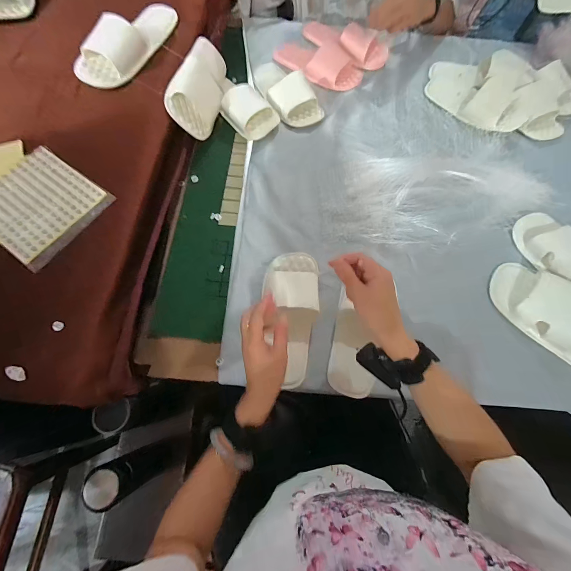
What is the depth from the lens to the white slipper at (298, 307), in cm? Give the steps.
Edge pixels: (290, 253), (292, 389)
Physical size across the line of sight ≈ 23.5 cm
Apparent size = √((292 - 290)² + (389 - 253)²) = 136 px
Focal length ≈ 270 px
Depth = focal length · physical size / apparent size = 270 · 23.5 / 136 = 46.7 cm
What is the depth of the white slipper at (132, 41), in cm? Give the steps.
Edge pixels: (162, 3), (90, 86)
Physical size across the line of sight ≈ 21.7 cm
Apparent size = √((162 - 90)² + (86 - 3)²) = 110 px
Depth = focal length · physical size / apparent size = 270 · 21.7 / 110 = 53.3 cm
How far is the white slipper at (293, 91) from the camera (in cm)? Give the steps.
Edge pixels: (266, 63), (313, 125)
Physical size across the line of sight ≈ 18.2 cm
Apparent size = √((313 - 266)² + (125 - 63)²) = 78 px
Depth = focal length · physical size / apparent size = 270 · 18.2 / 78 = 63.0 cm
